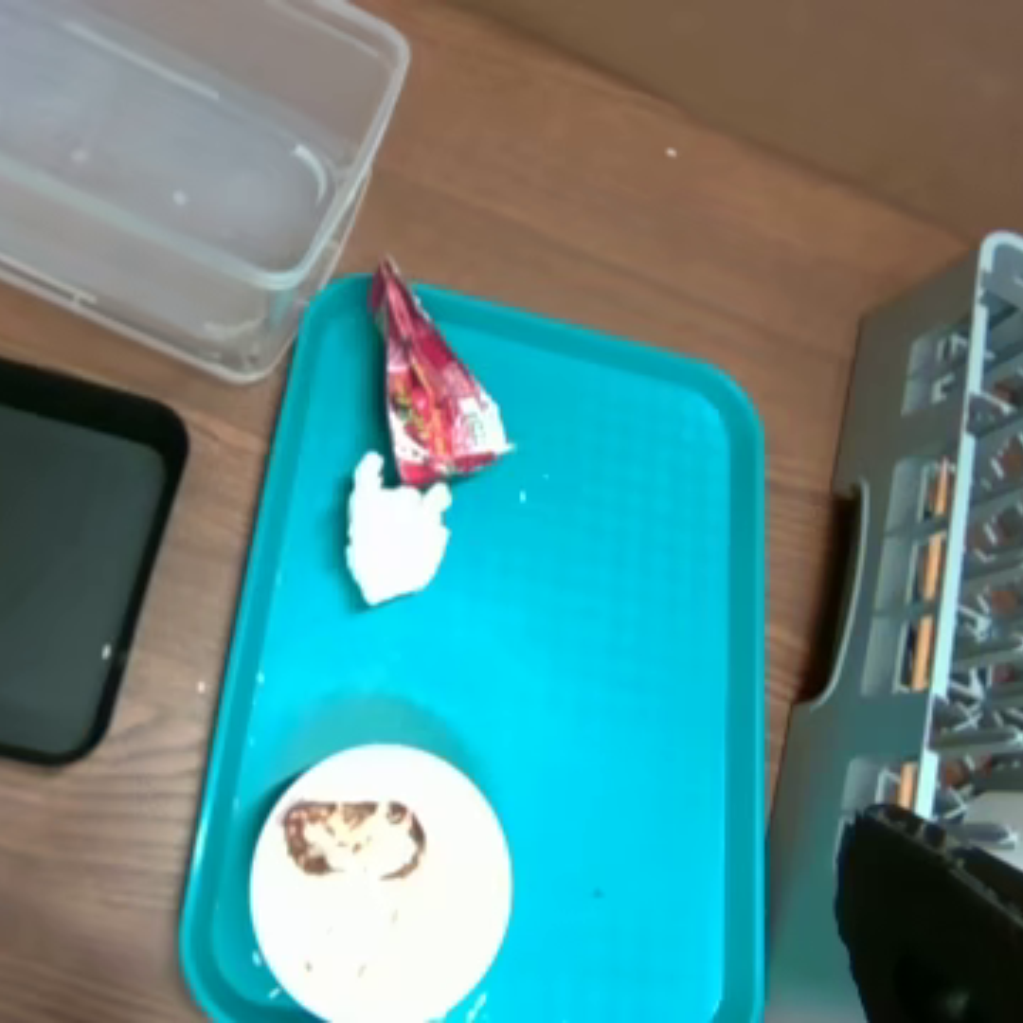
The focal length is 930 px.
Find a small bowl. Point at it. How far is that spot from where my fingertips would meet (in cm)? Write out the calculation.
Where the fingertips would meet: at (394, 841), depth ≈ 9.5 cm
Small bowl: at (379, 942), depth ≈ 43.3 cm
Forward = object depth - fingertip depth = 43.3 - 9.5 = 33.8 cm
Right of the fingertips ≈ -1.0 cm
Down from the fingertips ≈ 16.7 cm
Total distance = sqrt(forward^2 + right^2 + down^2) = sqrt(33.8^2 + (-1.0)^2 + 16.7^2) = 37.7 cm
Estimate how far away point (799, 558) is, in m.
0.59
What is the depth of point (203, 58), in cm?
56.7
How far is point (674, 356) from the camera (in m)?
0.59
